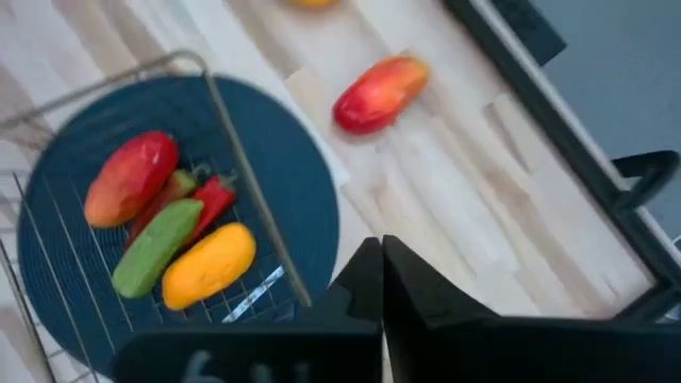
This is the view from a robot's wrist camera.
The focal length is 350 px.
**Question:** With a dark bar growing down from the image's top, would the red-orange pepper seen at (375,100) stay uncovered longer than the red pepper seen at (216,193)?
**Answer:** no

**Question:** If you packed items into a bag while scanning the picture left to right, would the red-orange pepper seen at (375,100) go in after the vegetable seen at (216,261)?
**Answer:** yes

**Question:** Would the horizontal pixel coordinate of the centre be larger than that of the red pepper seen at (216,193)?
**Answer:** yes

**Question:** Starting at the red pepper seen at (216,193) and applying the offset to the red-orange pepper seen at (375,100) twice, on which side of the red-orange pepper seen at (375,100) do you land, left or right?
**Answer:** right

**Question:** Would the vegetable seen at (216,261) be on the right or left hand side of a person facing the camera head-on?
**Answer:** right

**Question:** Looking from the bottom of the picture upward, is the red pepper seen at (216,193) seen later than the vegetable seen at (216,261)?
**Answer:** yes

